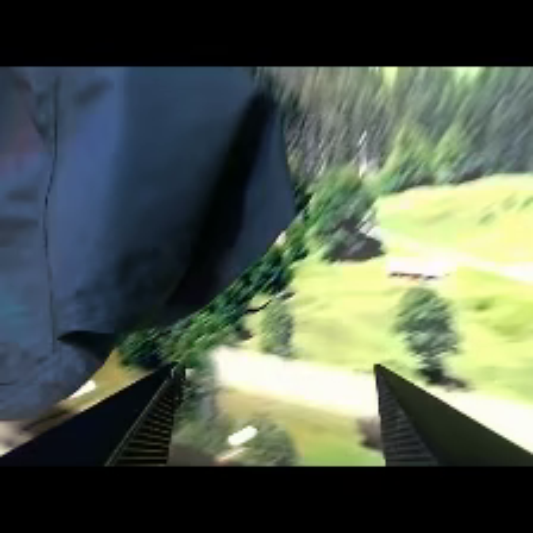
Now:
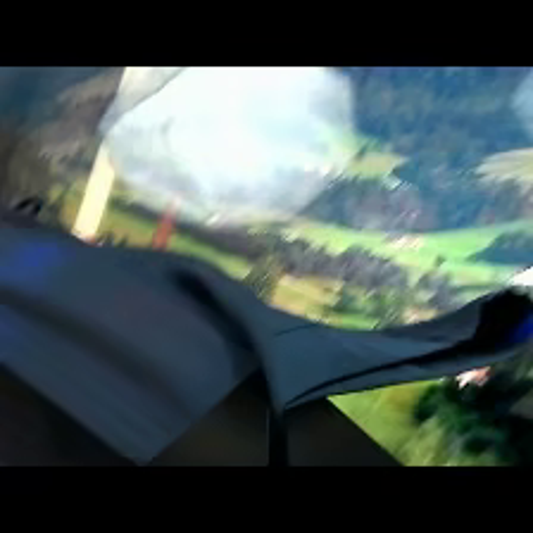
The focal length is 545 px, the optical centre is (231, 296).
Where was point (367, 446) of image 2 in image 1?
on the gripper
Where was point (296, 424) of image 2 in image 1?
on the gripper
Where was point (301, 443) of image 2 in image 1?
on the gripper
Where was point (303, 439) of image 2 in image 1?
on the gripper
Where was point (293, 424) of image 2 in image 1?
on the gripper
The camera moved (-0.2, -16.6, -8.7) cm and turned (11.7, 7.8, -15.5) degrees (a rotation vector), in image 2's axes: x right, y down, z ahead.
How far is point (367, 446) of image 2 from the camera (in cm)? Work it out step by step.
Same point in image 1: it moves with the camera, so can't triangulate
Depth by eye ≈ 11.3 cm
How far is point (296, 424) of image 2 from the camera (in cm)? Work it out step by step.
Same point in image 1: it moves with the camera, so can't triangulate
Depth by eye ≈ 12.4 cm
